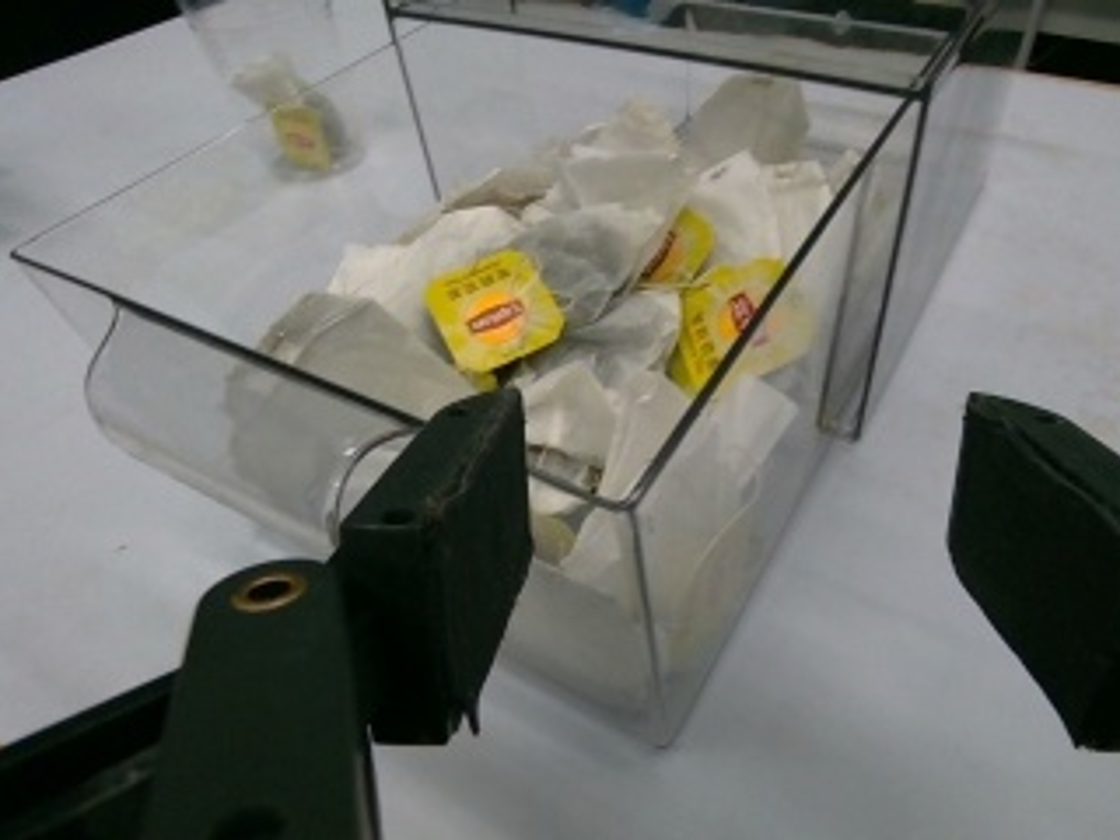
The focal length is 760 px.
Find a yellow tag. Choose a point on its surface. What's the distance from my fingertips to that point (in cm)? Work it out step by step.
Where the fingertips would meet: at (737, 464), depth ≈ 11.2 cm
Yellow tag: at (491, 306), depth ≈ 18.6 cm
Ahead = object depth - fingertip depth = 18.6 - 11.2 = 7.4 cm
Right of the fingertips ≈ -5.4 cm
Down from the fingertips ≈ -3.4 cm
Straight-line distance = √(ahead² + right² + down²) = √(7.4² + (-5.4)² + (-3.4)²) = 9.8 cm
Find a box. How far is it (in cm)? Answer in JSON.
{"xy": [187, 271], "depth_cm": 19.4}
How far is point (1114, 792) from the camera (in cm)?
16.6
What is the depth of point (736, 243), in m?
0.196
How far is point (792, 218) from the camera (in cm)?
19.7
